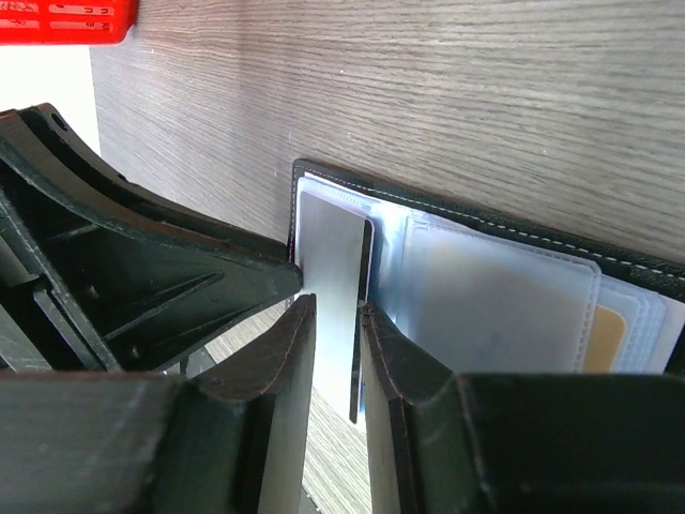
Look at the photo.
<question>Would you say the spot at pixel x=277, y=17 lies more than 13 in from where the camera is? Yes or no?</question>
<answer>no</answer>
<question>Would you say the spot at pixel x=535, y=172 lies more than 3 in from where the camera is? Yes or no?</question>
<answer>yes</answer>
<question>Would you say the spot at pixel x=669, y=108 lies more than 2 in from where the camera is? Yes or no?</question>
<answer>yes</answer>
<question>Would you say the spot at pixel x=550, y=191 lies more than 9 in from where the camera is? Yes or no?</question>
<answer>no</answer>
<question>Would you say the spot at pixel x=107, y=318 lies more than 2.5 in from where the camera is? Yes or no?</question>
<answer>yes</answer>
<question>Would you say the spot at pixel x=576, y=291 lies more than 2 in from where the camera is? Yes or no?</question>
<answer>yes</answer>
